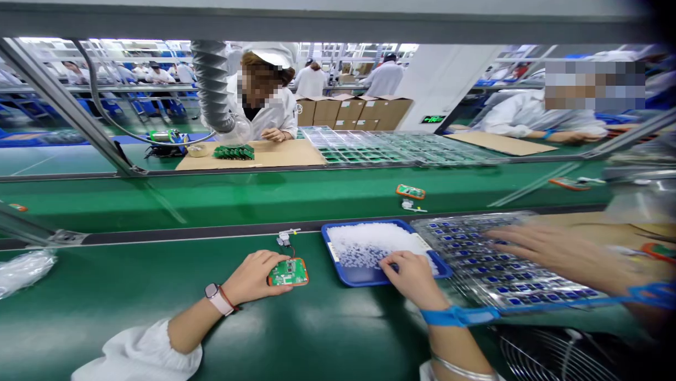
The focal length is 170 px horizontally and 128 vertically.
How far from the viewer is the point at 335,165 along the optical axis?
76.2 centimetres

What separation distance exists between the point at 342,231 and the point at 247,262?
0.239m

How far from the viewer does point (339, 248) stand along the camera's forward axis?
16.40 inches

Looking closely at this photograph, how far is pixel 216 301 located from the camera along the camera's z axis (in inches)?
8.73

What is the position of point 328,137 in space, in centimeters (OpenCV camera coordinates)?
(-6.1, -40.3, 102.5)

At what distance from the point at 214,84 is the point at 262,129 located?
52.1cm

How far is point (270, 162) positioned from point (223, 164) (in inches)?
7.85

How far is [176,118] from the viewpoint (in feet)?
10.188

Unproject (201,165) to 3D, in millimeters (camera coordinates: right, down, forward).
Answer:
(-526, -135, 549)

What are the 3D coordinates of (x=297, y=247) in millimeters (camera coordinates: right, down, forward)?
(-97, 185, 409)

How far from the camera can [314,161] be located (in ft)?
2.407

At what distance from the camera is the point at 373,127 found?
310.3cm

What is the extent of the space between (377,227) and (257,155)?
1.927 feet

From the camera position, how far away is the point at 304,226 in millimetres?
431

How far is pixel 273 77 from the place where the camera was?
65.9cm

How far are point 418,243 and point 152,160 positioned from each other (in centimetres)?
105.9

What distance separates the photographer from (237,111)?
75.1 cm
